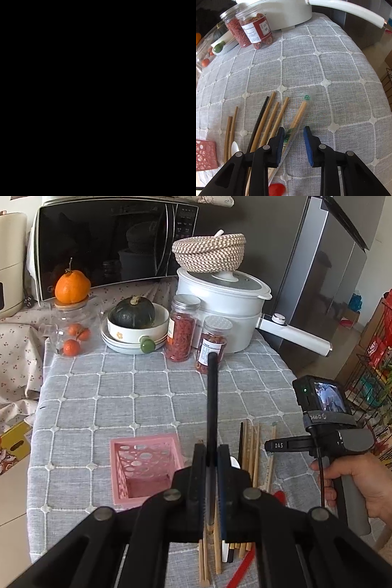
Question: How far off is point (324,449) from whoever took this picture (cm)? Leave out the unit.
Answer: 20.8

Question: How far off is the microwave at pixel (109,245) from whoever took this picture (cm)? Leave out the unit.
Answer: 43.5

Question: How far off is point (178,260) from whoever took this picture (cm)? Leave out the unit.
Answer: 45.1

Question: How far off is the black chopstick at pixel (211,400) from whoever took this picture (cm)? Leave out the unit.
Answer: 12.7

Question: How far off is the white pot at pixel (220,313) from whoever took this picture (cm)? Leave out the unit.
Answer: 45.2

Question: How far off is the pink basket at pixel (146,466) from whoever took this picture (cm)? Leave out the unit.
Answer: 27.1

Question: Estimate the distance between the camera and point (363,380). In cm, please. Leave out the unit.
Answer: 52.2

Question: Tell me: the squash at pixel (134,320) or point (320,358), which is nearer the camera?
Answer: squash at pixel (134,320)

